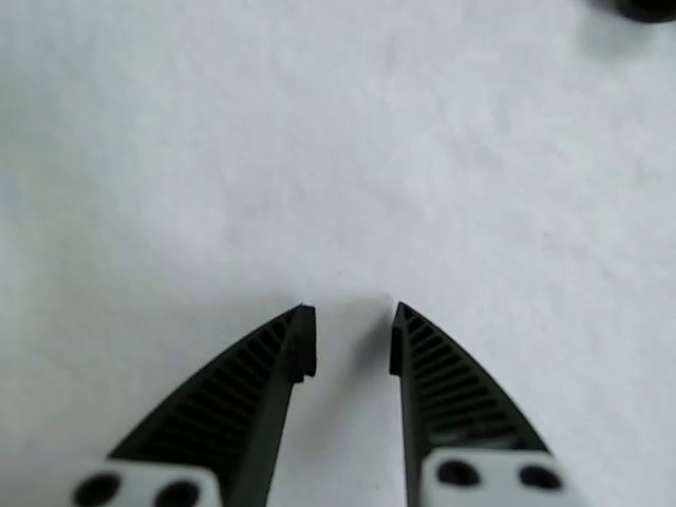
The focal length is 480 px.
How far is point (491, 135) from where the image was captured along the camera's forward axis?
142 mm

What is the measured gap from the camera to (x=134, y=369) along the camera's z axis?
0.145 m

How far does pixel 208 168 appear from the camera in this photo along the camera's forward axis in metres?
0.143

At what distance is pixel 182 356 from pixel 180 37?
0.095 m

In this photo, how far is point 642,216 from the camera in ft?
0.458

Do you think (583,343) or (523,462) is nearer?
(523,462)

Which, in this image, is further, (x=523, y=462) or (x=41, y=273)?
(x=41, y=273)

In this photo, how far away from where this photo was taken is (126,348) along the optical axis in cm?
14.5

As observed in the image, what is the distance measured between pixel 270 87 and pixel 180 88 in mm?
27

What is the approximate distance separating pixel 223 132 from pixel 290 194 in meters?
0.027

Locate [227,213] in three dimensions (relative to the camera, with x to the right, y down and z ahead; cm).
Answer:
(-3.3, -1.2, 14.4)

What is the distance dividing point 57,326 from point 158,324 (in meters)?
0.031

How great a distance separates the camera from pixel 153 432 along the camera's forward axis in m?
0.088

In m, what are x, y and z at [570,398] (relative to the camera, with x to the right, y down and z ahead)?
(0.069, 0.043, 0.142)

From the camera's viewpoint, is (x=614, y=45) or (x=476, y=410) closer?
(x=476, y=410)

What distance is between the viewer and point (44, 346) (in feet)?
0.478

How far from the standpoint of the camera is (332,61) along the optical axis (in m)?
0.142

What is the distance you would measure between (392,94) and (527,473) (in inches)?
4.19

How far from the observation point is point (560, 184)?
0.141 metres

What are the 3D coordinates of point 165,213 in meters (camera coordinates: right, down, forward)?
(-0.052, -0.012, 0.144)

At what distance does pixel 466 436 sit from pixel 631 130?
4.25 inches
